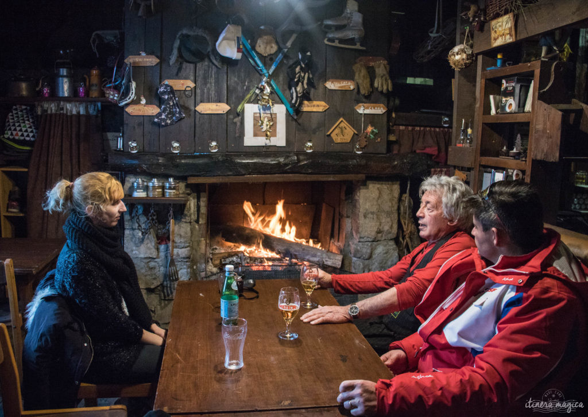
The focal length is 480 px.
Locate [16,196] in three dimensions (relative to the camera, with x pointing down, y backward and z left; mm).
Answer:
(-134, -5172, 3017)

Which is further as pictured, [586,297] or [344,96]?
[344,96]

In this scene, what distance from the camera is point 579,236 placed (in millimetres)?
2207

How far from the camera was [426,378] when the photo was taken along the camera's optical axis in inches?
70.3

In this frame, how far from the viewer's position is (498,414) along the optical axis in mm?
1726

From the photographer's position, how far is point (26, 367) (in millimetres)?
2232

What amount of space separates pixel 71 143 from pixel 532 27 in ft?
14.5

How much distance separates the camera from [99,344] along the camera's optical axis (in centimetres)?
265

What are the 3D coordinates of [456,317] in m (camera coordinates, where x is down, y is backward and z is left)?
(0.48, -2.08, -0.71)

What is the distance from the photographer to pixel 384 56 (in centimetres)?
500

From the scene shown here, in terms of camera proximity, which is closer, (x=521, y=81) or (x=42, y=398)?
(x=42, y=398)

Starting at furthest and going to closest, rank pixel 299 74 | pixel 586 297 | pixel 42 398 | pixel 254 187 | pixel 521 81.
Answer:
pixel 254 187 > pixel 299 74 > pixel 521 81 > pixel 42 398 > pixel 586 297

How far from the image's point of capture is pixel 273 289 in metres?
3.03

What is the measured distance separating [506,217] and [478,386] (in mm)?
651

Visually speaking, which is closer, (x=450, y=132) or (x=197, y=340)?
(x=197, y=340)

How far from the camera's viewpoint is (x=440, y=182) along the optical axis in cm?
296

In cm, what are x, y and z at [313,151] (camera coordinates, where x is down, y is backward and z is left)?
(-59, -495, -21)

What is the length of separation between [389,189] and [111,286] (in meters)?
3.27

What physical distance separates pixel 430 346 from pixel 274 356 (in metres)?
0.76

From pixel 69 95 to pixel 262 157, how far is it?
2.12 m

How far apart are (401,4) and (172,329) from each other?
4846 millimetres

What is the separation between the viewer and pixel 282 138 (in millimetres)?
4879

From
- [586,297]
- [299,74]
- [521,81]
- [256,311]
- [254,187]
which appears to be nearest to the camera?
[586,297]
